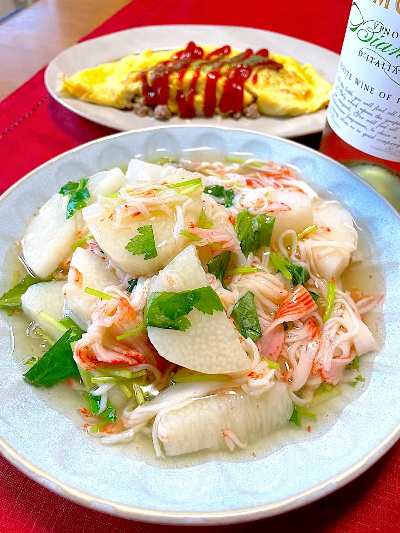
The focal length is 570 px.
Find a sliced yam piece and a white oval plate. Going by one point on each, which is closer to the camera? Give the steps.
Sliced yam piece: pixel (223, 419), depth ≈ 27.6 cm
White oval plate: pixel (174, 41), depth ≈ 54.7 cm
Depths: 27.6 < 54.7
Closer: sliced yam piece
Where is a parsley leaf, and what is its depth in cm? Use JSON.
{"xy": [180, 307], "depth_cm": 27.2}
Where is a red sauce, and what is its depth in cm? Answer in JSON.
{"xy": [216, 64], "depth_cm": 49.9}
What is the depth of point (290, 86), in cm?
49.0
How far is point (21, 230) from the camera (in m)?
0.343
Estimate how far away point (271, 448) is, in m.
0.276
